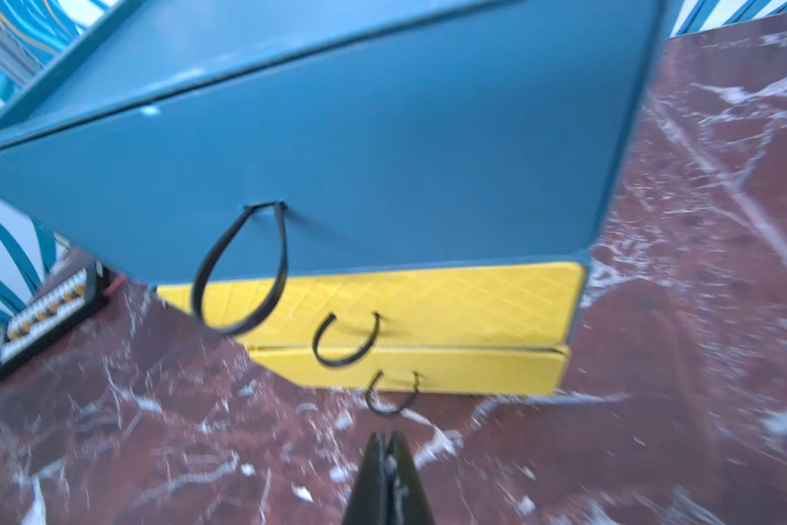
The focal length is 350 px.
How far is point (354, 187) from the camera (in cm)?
9.2
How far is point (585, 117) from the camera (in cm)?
6.9
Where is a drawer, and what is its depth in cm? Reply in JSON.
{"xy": [455, 370], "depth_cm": 19.7}
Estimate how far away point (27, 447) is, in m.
0.34
